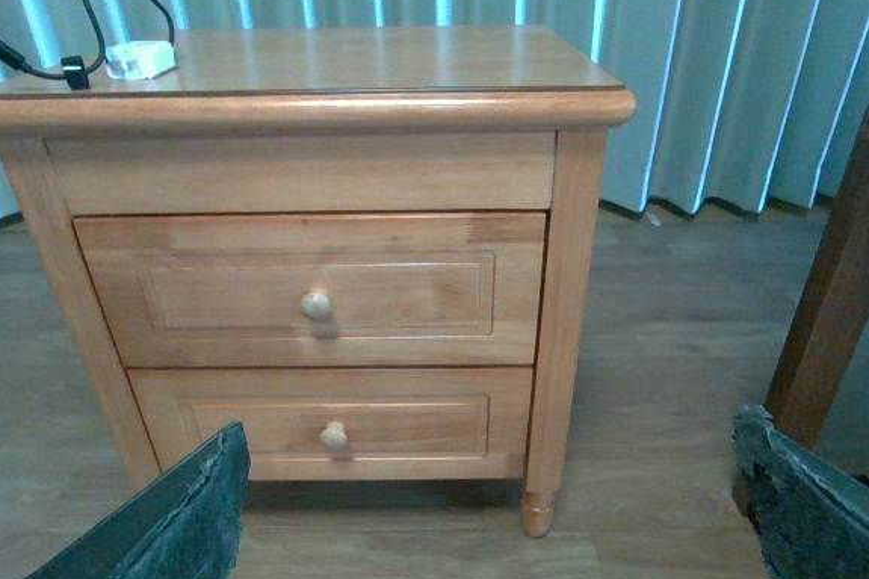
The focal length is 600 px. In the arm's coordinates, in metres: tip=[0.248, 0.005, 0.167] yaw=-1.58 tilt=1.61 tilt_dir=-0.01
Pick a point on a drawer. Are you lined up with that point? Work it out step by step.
Drawer: at (405, 297)
Spot straight below the gripper: below the picture
Error right in the picture ≈ -0.040 m
Error up in the picture ≈ 0.368 m
Picture right, in the arm's axes = (cos(yaw), sin(yaw)) = (cos(-1.58), sin(-1.58)) = (-0.009, -1.000)
Picture up, in the arm's axes = (-sin(yaw), cos(yaw)) = (1.000, -0.009)
Move = error right × picture right + error up × picture up = -0.040 × (-0.009, -1.000) + 0.368 × (1.000, -0.009) = (0.368, 0.037) m
New position = tip + move = (0.248, 0.005) + (0.368, 0.037) = (0.616, 0.042) m
Distance to move = √(0.368² + 0.037²) = 0.370 m
Lined up (within 0.02 m)? 0.370 ≥ 0.02, so no
